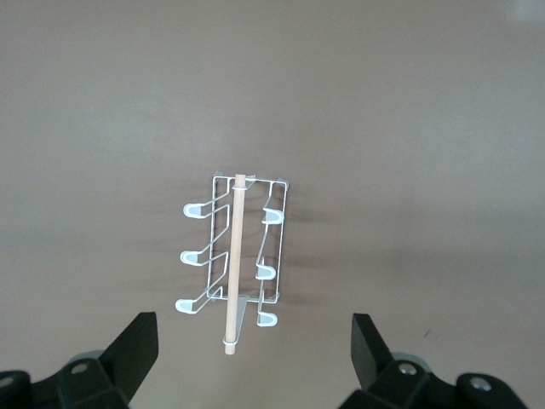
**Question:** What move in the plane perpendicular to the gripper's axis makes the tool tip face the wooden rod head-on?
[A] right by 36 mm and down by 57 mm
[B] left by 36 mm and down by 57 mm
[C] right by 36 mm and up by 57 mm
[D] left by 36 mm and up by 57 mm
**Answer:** [D]

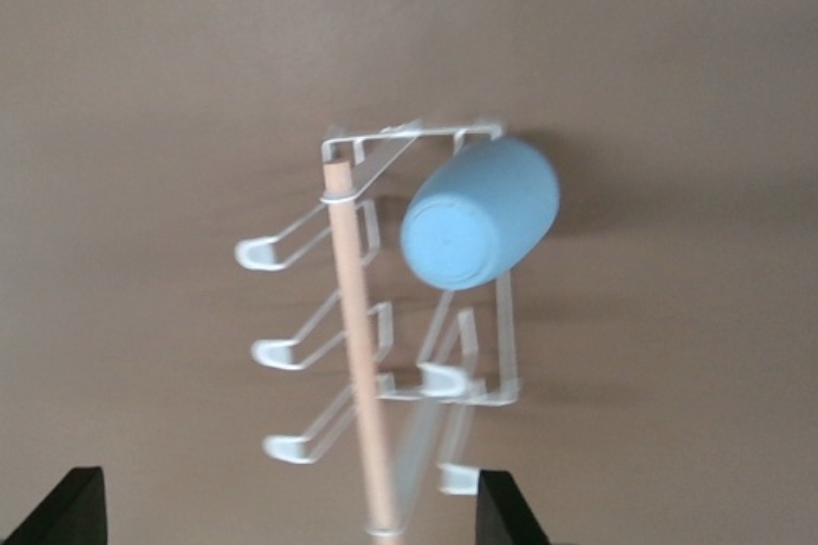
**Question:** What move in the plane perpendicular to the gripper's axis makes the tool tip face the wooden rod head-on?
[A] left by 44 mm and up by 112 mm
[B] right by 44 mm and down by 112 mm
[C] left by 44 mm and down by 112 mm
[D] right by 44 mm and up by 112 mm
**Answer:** [B]

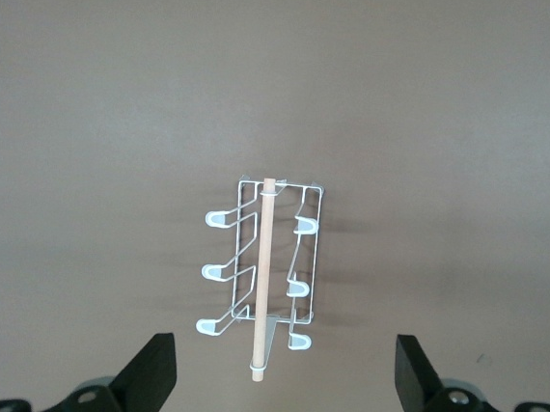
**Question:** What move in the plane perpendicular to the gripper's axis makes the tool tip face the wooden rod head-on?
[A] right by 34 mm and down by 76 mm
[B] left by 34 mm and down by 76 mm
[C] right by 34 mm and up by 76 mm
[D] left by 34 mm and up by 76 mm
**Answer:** [D]

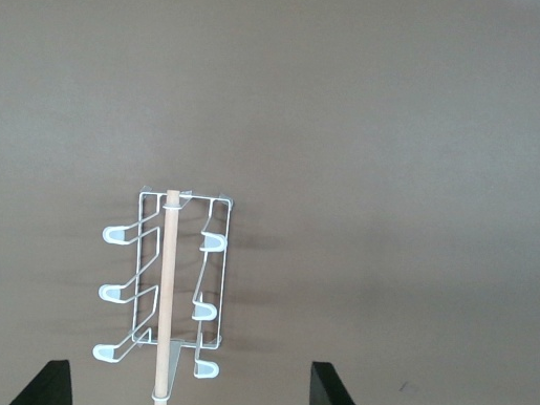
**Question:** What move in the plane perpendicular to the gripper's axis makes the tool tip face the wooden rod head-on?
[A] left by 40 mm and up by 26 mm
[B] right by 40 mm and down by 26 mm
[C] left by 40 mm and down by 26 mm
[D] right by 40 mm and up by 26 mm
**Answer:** [A]

